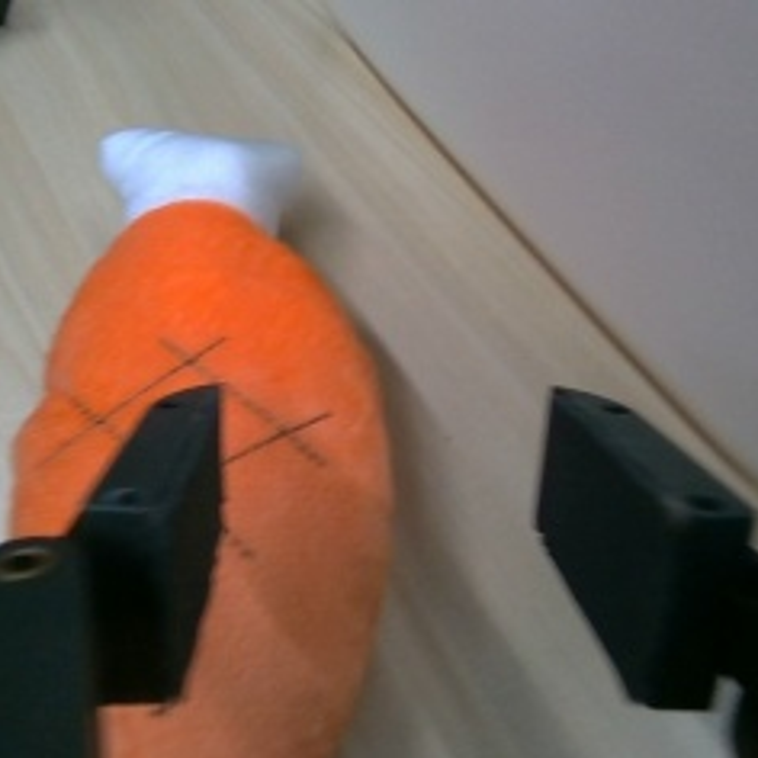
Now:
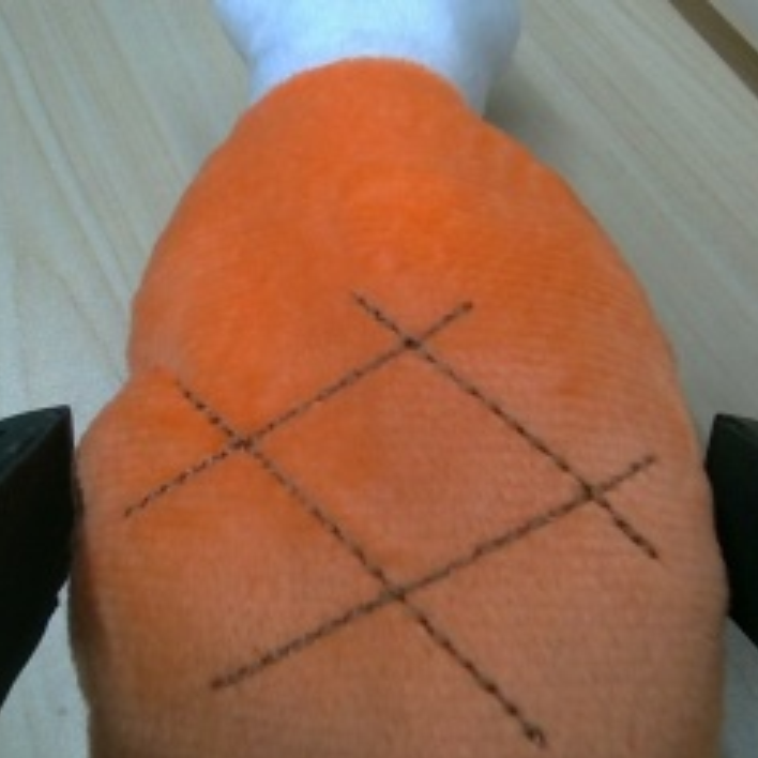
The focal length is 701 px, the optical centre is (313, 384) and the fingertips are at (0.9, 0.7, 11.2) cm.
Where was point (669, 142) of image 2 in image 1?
[421, 231]
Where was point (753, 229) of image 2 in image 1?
[471, 284]
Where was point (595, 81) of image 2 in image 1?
[375, 194]
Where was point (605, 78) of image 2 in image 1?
[381, 191]
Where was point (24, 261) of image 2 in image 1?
out of view
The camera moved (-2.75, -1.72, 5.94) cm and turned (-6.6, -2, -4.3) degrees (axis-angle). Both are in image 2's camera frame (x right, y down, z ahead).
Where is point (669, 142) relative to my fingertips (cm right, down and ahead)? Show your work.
Same point in image 1: (421, 231)
Lens distortion: small
Corrected for the turn = (421, 231) rotated by (6.6, 2, 4.3) degrees = (465, 153)
Shift in x = 465 − 669 = -204 px
Pixels from centre = 465 − 313 = 152 px
Depth = (focal length × move right − pixels from centre × move ahead) ÷ shift = (701 × (-2.75) − 152 × 5.94) ÷ (-204) = (-1927.75 − 902.88) ÷ (-204) = -2830.63 ÷ (-204) = 13.9 cm
Right of the camera = (x − centre x) × depth ÷ focal length = (669 − 313) × 13.9 ÷ 701 = 7.1 cm
Down from the camera = (y − centre y) × depth ÷ focal length = (142 − 384) × 13.9 ÷ 701 = -4.8 cm
From the fingertips = (right, down, depth) − fingertips = (7.1, -4.8, 13.9) − (0.9, 0.7, 11.2) = (6.2, -5.5, 2.7) cm
If I closed now, would that point be between the fingertips? no
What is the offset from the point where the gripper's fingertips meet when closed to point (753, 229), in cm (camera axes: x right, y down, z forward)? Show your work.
Same point in image 1: (471, 284)
Lens distortion: small
Corrected for the turn = (471, 284) rotated by (6.6, 2, 4.3) degrees = (511, 212)
Shift in x = 511 − 753 = -242 px
Pixels from centre = 511 − 313 = 198 px
Depth = (focal length × move right − pixels from centre × move ahead) ÷ shift = (701 × (-2.75) − 198 × 5.94) ÷ (-242) = (-1927.75 − 1176.12) ÷ (-242) = -3103.87 ÷ (-242) = 12.8 cm
Right of the camera = (x − centre x) × depth ÷ focal length = (753 − 313) × 12.8 ÷ 701 = 8.0 cm
Down from the camera = (y − centre y) × depth ÷ focal length = (229 − 384) × 12.8 ÷ 701 = -2.8 cm
From the fingertips = (right, down, depth) − fingertips = (8.0, -2.8, 12.8) − (0.9, 0.7, 11.2) = (7.1, -3.5, 1.6) cm
If I closed now, would that point be between the fingertips? no
